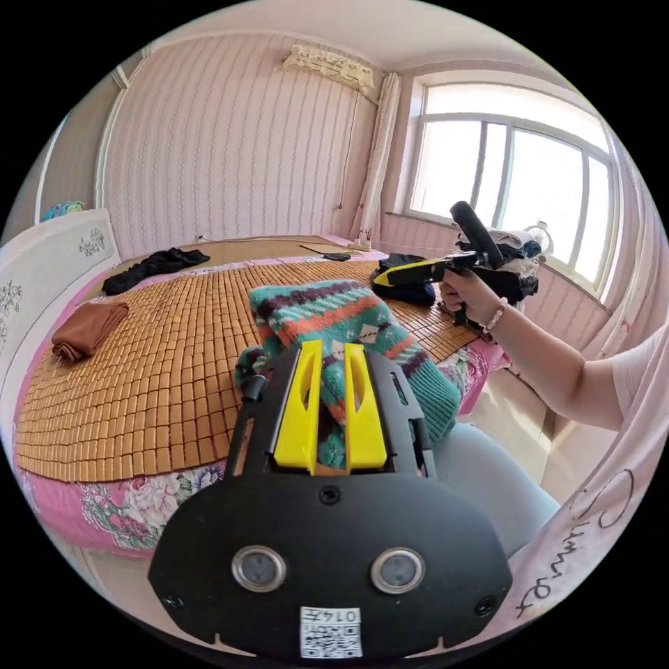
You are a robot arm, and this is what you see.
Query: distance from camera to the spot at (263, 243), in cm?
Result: Somewhere near 140.2 centimetres.
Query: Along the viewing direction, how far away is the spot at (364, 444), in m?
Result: 0.066 metres.
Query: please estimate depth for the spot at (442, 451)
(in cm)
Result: Roughly 24.5 centimetres.
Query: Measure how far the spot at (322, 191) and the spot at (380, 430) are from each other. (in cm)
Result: Roughly 239.2 centimetres.
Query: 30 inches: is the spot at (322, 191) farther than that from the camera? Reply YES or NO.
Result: YES
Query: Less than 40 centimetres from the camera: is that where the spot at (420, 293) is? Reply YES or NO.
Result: NO
